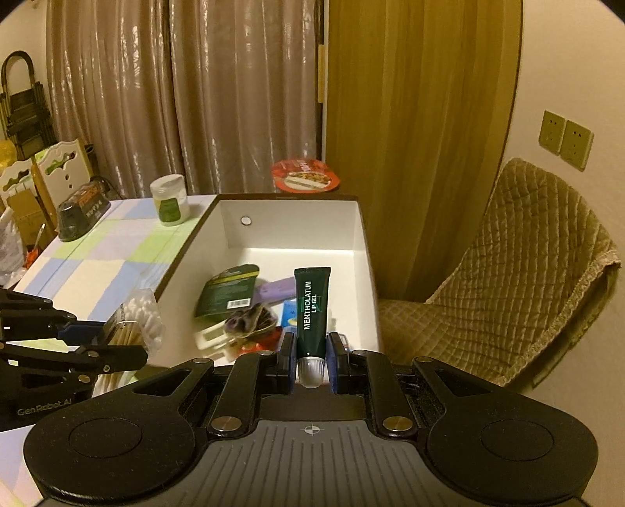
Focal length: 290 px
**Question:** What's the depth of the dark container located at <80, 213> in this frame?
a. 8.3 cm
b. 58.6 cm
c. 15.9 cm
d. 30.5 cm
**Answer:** b

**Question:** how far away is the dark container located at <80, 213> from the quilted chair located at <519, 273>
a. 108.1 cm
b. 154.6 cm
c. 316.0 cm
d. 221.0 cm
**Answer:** a

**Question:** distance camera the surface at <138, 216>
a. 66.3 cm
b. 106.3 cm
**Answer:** a

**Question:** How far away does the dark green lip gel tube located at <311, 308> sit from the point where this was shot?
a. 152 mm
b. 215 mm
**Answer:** a

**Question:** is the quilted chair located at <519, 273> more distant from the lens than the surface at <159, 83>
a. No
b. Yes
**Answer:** a

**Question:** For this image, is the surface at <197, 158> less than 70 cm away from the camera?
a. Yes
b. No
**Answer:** b

